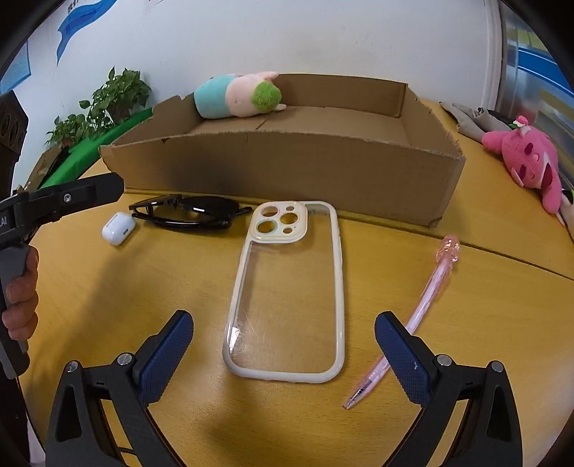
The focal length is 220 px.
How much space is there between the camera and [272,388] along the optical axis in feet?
0.37

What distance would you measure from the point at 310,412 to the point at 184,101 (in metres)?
0.52

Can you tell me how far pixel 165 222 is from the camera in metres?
0.20

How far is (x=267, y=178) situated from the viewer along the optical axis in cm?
18.0

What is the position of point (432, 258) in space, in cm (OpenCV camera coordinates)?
(12.4, 0.9, 15.5)

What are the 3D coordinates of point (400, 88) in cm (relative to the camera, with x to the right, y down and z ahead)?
(22.3, -30.5, 29.8)

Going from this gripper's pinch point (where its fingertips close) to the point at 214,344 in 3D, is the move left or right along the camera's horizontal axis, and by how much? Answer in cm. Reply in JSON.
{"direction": "left", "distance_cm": 4.7}

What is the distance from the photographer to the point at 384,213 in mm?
176

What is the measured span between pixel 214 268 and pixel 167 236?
0.244 ft

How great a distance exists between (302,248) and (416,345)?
11.7 centimetres

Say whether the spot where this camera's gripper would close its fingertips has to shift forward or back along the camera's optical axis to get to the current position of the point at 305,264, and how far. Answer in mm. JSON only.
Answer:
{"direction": "forward", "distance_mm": 36}

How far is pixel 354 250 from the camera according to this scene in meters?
0.17

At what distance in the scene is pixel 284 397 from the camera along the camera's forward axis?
0.353 feet

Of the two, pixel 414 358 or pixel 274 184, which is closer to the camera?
pixel 414 358

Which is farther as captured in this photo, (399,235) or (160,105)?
(160,105)

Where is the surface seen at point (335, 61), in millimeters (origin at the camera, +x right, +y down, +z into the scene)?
(192, -701, 597)

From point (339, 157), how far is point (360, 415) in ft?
0.55

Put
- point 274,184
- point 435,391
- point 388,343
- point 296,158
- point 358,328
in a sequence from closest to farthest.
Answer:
point 435,391 < point 388,343 < point 358,328 < point 296,158 < point 274,184

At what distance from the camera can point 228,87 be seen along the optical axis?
324 mm

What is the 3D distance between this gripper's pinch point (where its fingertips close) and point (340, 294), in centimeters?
4.0

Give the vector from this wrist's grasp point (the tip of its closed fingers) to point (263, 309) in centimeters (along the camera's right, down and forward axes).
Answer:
(-1.6, 0.6, 1.7)

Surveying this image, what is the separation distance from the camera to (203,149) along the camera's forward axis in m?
0.17

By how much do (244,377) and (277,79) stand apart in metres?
0.50

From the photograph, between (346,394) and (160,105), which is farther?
(160,105)

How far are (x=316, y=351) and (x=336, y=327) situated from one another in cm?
2.1

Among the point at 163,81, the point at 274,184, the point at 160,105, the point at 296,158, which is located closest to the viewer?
the point at 296,158

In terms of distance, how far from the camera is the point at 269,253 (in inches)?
6.90
